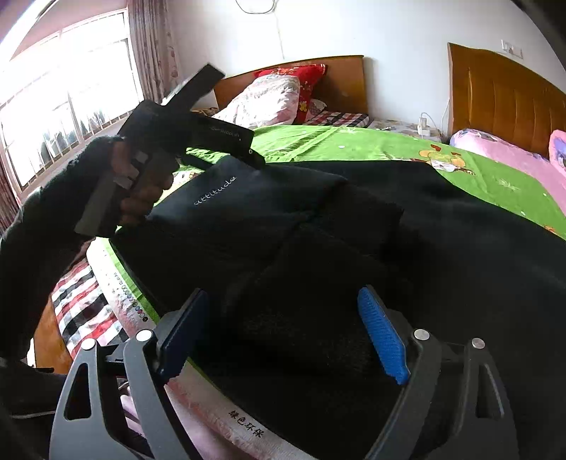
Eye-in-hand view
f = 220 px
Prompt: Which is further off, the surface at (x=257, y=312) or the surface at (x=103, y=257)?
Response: The surface at (x=103, y=257), I'd say.

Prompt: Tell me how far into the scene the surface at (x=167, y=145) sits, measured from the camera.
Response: Close to 6.4 inches.

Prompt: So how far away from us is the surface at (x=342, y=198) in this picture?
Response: 6.6 inches.

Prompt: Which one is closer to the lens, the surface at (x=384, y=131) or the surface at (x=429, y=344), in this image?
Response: The closer one is the surface at (x=429, y=344).

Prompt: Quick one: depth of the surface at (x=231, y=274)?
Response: Somewhere near 5.3 inches.

